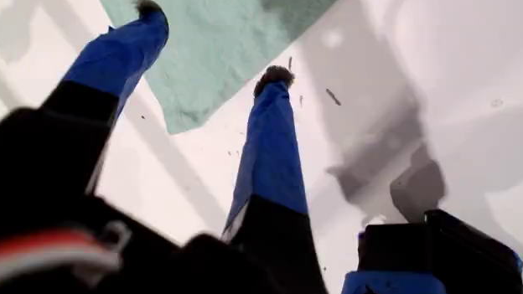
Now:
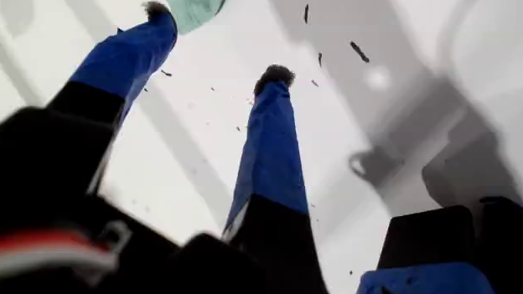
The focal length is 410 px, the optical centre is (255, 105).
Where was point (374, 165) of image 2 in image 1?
[349, 181]
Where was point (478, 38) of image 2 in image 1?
[430, 85]
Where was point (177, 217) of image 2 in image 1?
[171, 228]
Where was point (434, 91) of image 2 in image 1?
[397, 123]
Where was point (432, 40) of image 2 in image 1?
[394, 84]
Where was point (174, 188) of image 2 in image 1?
[169, 202]
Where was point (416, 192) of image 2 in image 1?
[384, 202]
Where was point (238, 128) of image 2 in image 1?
[229, 152]
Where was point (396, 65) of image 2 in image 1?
[367, 102]
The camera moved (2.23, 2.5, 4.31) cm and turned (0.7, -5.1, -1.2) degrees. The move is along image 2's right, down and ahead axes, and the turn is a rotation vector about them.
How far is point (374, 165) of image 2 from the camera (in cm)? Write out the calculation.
Same point in image 1: (349, 181)
Lens distortion: small
Corrected for the turn = (349, 181) rotated by (-0.7, 5.1, 1.2) degrees = (387, 191)
Parallax in y = 191 − 165 = 26 px
Pixels from centre = 191 − 105 = 86 px
Depth = (focal length × move down − pixels from centre × move ahead) / parallax = (410 × 2.5 − 86 × 4.31) / 26 = (1025 − 370.66) / 26 = 654.34 / 26 = 25.2 cm
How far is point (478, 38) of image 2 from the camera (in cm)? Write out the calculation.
Same point in image 1: (430, 85)
Lens distortion: small
Corrected for the turn = (430, 85) rotated by (-0.7, 5.1, 1.2) degrees = (475, 93)
Parallax in y = 93 − 38 = 55 px
Pixels from centre = 93 − 105 = -12 px
Depth = (focal length × move down − pixels from centre × move ahead) / parallax = (410 × 2.5 − (-12) × 4.31) / 55 = (1025 − (-51.72)) / 55 = 1076.72 / 55 = 19.6 cm
